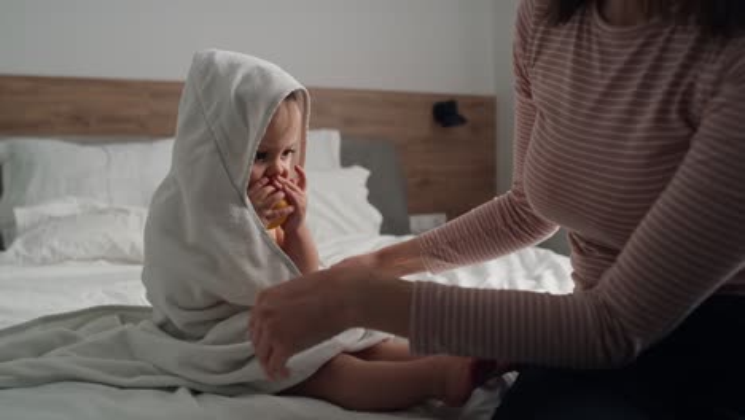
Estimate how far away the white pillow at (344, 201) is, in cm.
216.2
